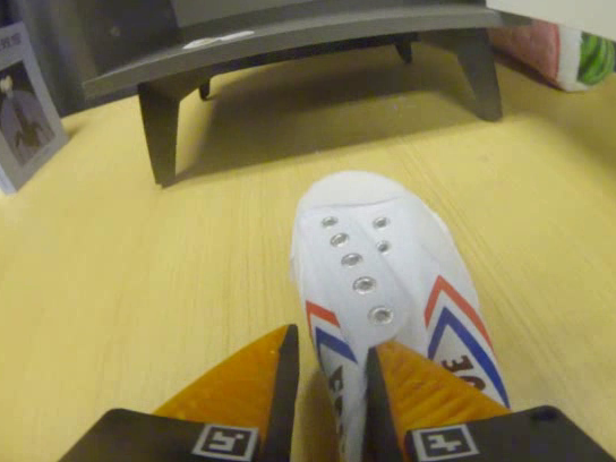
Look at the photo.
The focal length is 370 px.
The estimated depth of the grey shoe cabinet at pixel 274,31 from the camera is 0.239 meters.
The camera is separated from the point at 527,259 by 0.198 meters.
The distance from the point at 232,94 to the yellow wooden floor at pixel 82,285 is 0.370 meters.
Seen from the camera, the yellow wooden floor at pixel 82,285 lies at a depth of 0.254 meters.
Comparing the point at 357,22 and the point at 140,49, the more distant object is the point at 140,49.
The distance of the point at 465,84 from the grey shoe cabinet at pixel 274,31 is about 0.273 meters.
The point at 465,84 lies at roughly 0.393 meters from the camera.
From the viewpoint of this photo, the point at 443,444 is 0.068 meters away.
